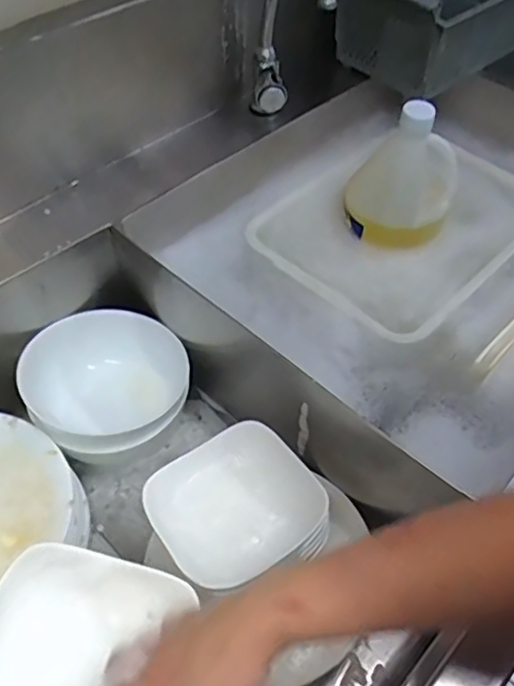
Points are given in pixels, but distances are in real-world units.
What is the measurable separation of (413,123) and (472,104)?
234 millimetres

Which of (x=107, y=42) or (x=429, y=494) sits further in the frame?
(x=107, y=42)

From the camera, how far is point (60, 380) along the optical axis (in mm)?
758

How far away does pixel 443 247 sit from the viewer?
824 mm

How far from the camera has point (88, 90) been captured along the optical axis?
735 mm

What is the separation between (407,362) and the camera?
0.70 m

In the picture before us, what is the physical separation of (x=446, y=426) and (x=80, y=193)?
1.659 ft

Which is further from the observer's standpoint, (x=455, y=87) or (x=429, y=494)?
(x=455, y=87)

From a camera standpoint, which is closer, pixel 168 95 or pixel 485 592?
pixel 485 592

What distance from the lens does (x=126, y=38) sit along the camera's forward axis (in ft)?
2.43

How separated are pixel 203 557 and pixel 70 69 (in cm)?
55.3

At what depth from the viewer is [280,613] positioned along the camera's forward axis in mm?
366

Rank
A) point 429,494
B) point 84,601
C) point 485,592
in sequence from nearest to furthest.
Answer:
point 485,592, point 84,601, point 429,494

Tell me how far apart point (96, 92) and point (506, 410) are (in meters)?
0.60

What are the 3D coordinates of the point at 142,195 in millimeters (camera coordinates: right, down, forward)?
(-150, -193, 816)

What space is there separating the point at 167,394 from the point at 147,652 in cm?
37.6

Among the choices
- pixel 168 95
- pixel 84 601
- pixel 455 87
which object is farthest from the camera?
pixel 455 87

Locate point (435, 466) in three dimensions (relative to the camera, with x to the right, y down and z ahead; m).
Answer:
(0.185, 0.128, 0.634)

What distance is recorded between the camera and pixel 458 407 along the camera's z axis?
0.67 meters

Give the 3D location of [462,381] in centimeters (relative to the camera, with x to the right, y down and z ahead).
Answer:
(23.3, 4.4, 69.1)

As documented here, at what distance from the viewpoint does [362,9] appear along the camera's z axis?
840mm

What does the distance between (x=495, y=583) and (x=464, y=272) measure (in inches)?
21.50

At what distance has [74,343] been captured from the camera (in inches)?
30.00
